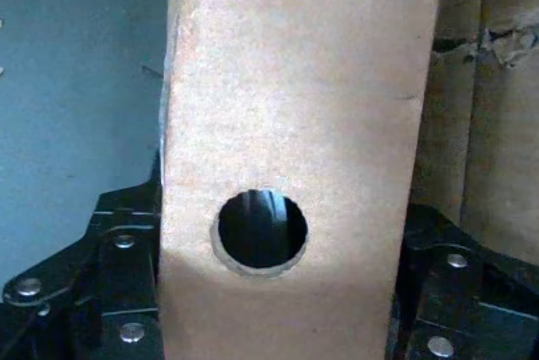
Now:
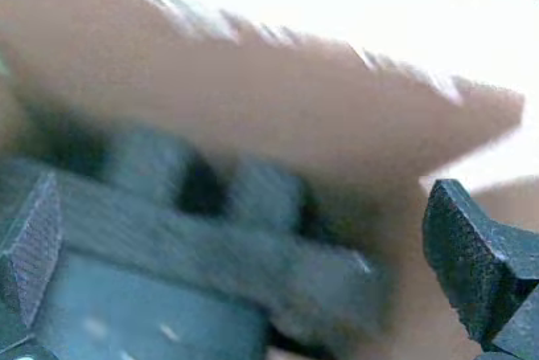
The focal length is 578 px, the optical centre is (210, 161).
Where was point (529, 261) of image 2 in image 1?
on the gripper
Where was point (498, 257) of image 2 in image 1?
on the gripper
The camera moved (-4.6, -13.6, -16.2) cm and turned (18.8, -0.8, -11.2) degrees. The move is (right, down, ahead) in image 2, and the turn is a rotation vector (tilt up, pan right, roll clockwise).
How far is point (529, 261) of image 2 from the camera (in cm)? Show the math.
Match in image 1: it moves with the camera, so can't triangulate
Depth by eye: about 11.2 cm
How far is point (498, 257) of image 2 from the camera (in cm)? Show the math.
Match in image 1: it moves with the camera, so can't triangulate
Depth by eye: about 11.4 cm
